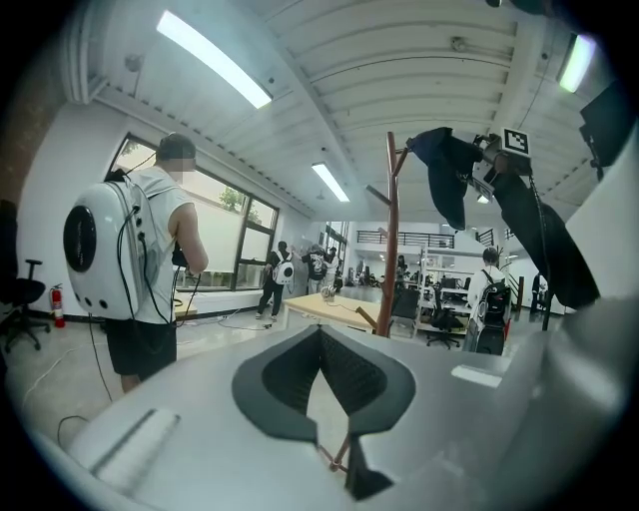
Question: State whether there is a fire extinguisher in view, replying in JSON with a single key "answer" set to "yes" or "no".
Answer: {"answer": "yes"}

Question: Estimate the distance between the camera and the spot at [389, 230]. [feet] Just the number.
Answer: 1.4

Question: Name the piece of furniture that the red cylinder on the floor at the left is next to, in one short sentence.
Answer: The red cylinder is next to a black office chair.

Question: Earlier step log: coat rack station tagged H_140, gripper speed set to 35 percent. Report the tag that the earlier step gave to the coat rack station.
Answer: The coat rack station was tagged H_140.

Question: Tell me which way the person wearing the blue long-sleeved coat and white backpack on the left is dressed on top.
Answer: The person on the left with the white backpack is wearing a white sleeveless top, not a blue long-sleeved coat.

